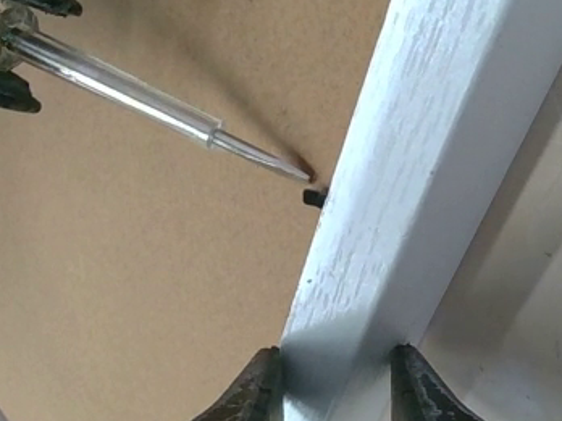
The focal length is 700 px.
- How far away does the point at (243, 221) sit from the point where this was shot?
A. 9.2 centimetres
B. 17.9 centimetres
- B
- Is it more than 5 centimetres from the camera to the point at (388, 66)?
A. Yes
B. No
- A
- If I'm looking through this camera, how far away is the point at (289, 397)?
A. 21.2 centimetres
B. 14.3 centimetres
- B
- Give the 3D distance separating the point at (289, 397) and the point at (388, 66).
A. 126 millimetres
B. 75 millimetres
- B
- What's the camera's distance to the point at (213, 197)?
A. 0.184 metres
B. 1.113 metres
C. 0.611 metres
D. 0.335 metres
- A
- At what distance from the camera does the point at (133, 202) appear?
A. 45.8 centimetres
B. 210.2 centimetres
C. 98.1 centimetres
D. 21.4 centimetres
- D
